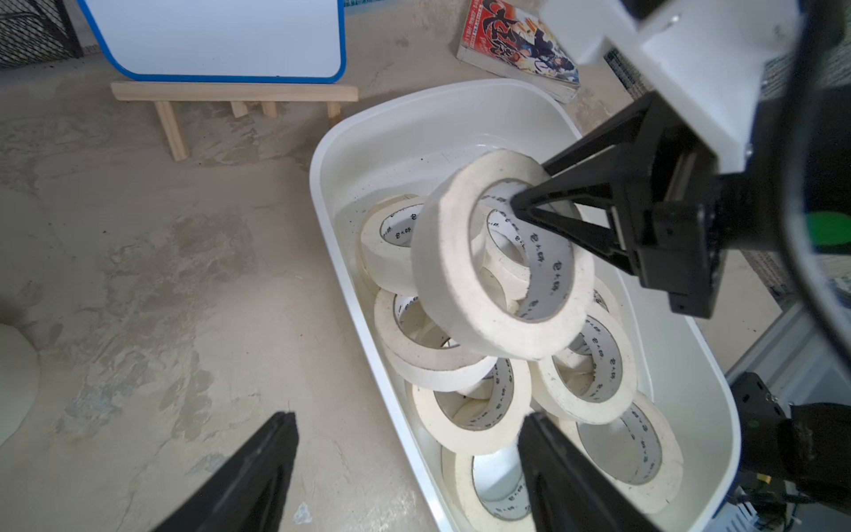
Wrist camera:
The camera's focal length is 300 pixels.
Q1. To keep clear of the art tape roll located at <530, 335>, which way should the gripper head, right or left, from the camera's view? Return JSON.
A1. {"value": "left"}

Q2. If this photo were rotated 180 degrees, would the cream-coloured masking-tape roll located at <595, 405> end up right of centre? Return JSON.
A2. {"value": "no"}

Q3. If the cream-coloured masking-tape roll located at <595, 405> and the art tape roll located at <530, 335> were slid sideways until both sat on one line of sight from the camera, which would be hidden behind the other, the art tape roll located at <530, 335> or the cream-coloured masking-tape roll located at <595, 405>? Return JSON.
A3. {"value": "the cream-coloured masking-tape roll"}

